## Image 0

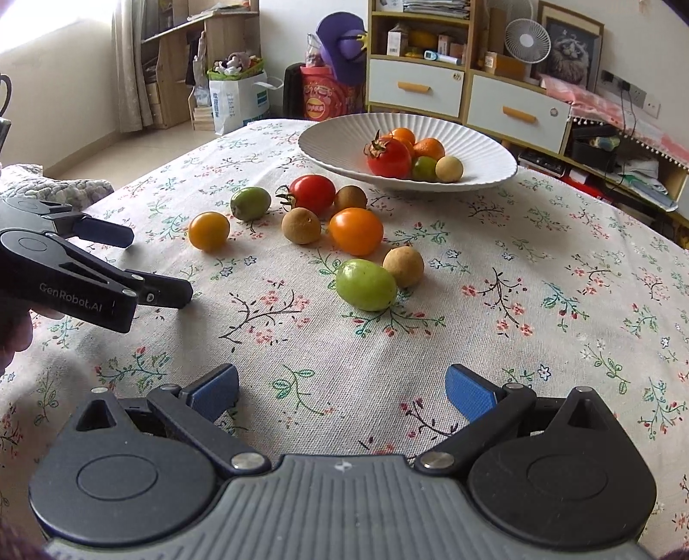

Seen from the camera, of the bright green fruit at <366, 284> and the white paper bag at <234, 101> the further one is the white paper bag.
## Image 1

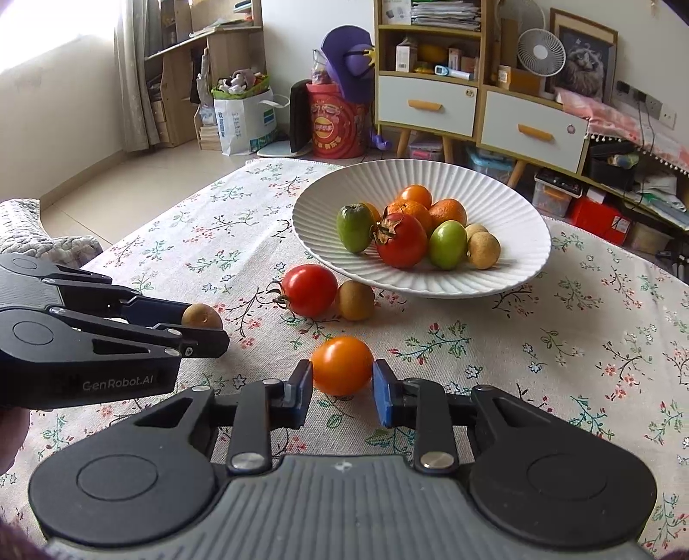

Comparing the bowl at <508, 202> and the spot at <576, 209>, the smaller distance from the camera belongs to the bowl at <508, 202>.
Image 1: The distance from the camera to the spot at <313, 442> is 0.156 m.
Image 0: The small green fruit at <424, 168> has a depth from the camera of 0.271 m.
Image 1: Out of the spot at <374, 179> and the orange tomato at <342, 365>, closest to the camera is the orange tomato at <342, 365>.
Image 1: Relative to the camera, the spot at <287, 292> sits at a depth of 0.208 m.
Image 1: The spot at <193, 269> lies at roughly 0.267 m from the camera.
